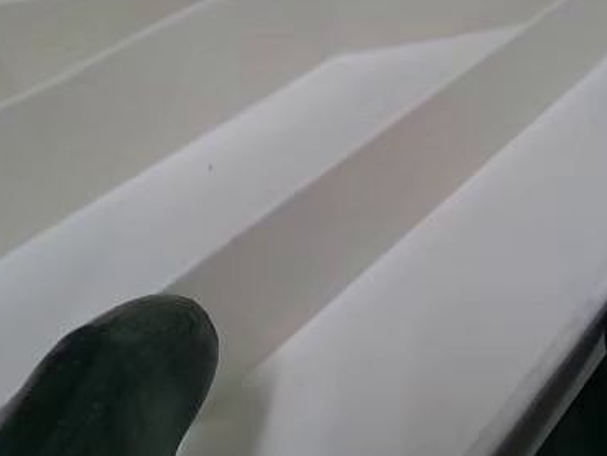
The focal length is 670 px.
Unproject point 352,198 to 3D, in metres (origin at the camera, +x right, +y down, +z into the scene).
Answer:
(0.009, -0.005, 0.122)

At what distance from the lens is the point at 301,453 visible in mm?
105

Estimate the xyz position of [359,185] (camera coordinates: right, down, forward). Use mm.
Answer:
(10, -8, 122)

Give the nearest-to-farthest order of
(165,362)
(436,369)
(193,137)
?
(165,362)
(436,369)
(193,137)

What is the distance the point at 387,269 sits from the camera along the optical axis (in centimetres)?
13.4

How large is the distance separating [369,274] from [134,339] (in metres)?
0.06

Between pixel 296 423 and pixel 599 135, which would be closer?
pixel 296 423

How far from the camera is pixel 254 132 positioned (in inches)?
6.76

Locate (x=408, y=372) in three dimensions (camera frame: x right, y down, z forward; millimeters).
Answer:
(19, 26, 116)

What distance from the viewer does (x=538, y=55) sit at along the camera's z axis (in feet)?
0.52

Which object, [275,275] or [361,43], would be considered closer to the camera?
[275,275]

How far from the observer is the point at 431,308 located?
126 mm

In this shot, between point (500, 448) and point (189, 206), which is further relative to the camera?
point (189, 206)

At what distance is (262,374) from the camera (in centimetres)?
12.0

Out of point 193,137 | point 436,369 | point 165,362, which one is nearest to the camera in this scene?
point 165,362

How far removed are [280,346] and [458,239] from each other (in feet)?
0.14

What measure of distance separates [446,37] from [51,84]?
10.5 cm

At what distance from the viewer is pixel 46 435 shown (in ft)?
0.20

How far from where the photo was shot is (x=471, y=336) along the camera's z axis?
12.0 cm

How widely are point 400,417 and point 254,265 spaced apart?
0.115ft

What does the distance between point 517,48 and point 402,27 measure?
0.04 m

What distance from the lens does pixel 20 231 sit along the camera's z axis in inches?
5.66

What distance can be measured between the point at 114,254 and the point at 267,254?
0.04 metres
